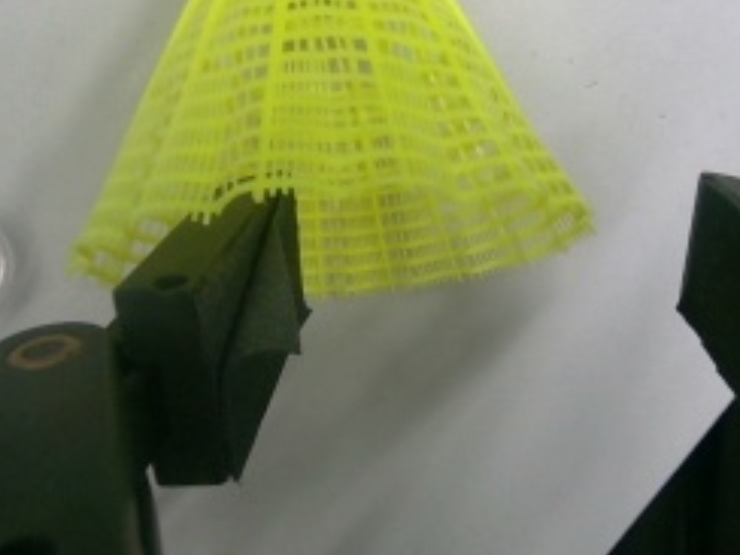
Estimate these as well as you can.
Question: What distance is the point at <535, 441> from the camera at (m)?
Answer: 0.130 m.

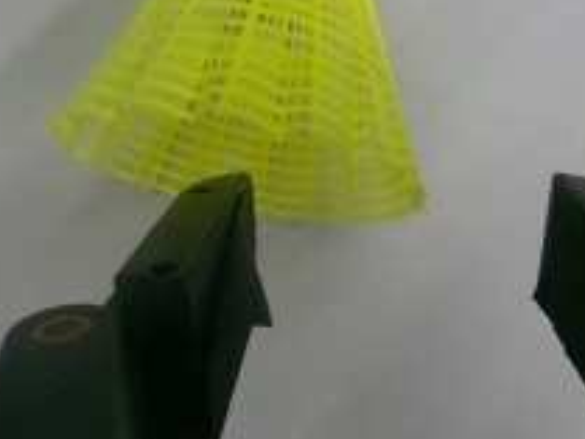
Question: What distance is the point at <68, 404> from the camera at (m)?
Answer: 0.065 m.

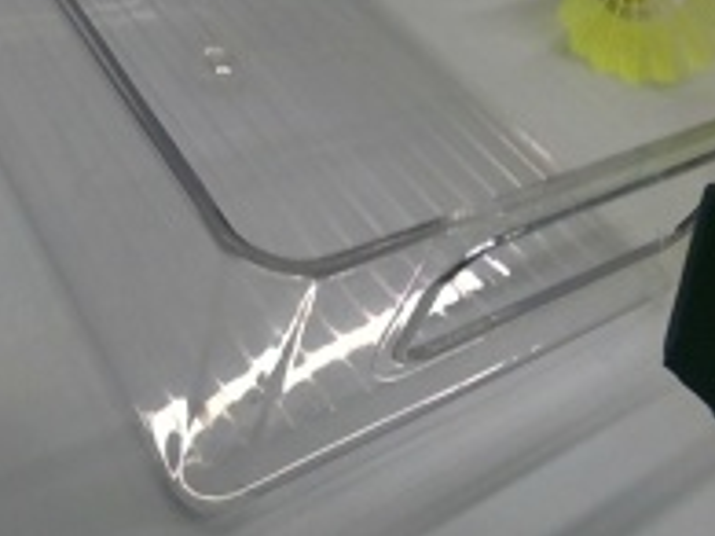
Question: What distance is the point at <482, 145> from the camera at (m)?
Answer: 0.257 m.

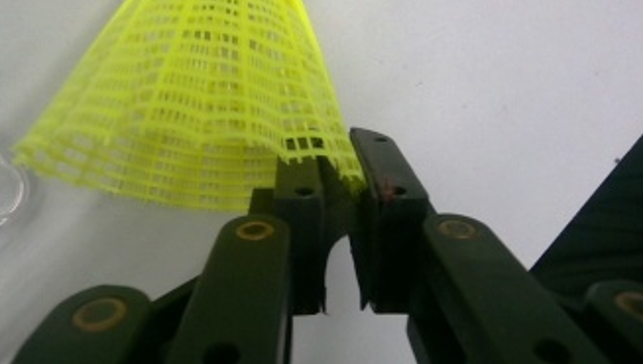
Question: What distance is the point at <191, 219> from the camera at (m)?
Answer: 0.104 m.

